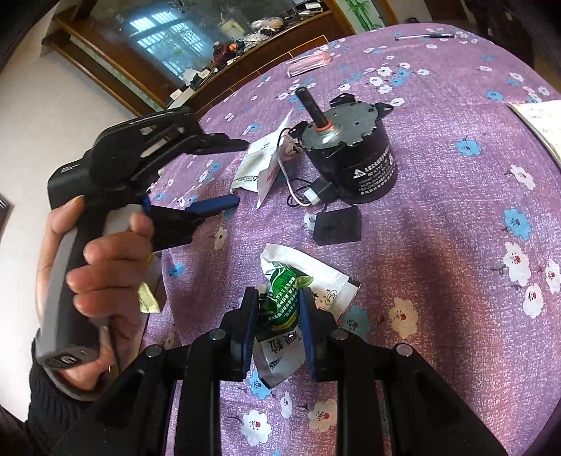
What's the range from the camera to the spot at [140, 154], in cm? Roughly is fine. Around 12cm.
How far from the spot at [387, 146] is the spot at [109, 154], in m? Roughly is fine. Close to 0.19m.
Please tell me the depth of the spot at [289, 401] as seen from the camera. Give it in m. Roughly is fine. Its depth is about 0.11m.
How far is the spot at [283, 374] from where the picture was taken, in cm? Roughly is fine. Looks like 11cm.
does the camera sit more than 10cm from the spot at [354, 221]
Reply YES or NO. YES
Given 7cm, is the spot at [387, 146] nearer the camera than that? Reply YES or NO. NO
